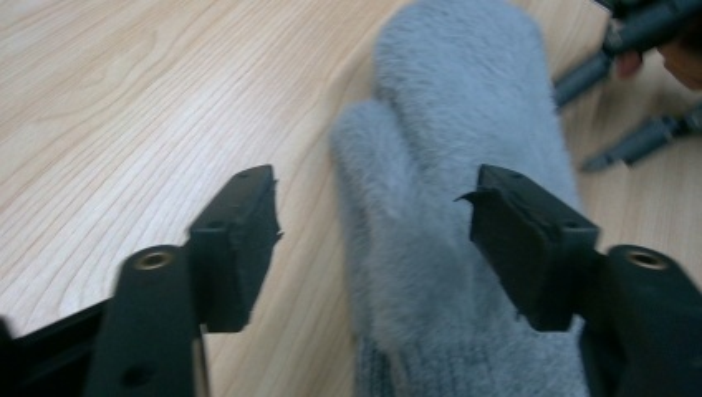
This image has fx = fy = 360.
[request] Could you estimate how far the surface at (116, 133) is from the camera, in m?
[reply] 0.176 m
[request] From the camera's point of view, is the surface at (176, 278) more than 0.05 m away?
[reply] Yes
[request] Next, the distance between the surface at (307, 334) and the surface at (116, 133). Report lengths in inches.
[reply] 5.3 in
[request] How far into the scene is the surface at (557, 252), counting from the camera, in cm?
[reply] 7.2 cm
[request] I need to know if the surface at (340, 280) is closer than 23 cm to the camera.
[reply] Yes
